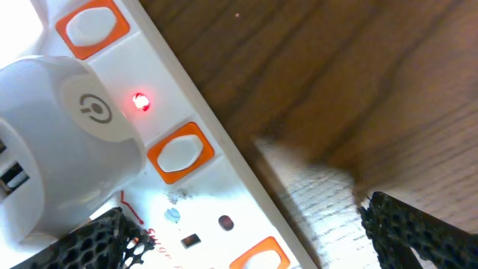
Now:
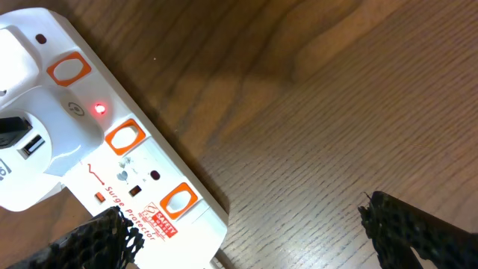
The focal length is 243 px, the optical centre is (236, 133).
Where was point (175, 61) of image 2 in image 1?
[274, 21]
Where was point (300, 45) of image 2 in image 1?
out of view
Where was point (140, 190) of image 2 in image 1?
[198, 240]
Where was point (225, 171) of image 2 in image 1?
[334, 217]
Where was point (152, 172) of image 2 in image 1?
[222, 218]
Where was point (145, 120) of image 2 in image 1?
[214, 125]
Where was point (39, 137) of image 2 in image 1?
[19, 168]
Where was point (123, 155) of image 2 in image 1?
[176, 183]
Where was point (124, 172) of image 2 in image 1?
[175, 211]
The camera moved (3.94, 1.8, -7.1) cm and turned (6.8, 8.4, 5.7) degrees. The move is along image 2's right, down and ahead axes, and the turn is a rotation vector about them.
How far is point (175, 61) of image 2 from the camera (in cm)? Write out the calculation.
Same point in image 1: (274, 21)
Lens distortion: small
With the camera's turn undone = (274, 21) rotated by (-6.8, -8.4, -5.7) degrees = (228, 54)
Parallax in x = 228 − 175 = 53 px
Pixels from centre = 228 − 236 = -8 px
Depth = (focal length × move right − pixels from centre × move ahead) ÷ parallax = (243 × 3.94 − (-8) × (-7.1)) ÷ 53 = (957.42 − 56.8) ÷ 53 = 900.62 ÷ 53 = 17.0 cm
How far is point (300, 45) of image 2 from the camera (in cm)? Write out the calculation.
Same point in image 1: out of view, so can't triangulate
Depth ≈ 16.5 cm
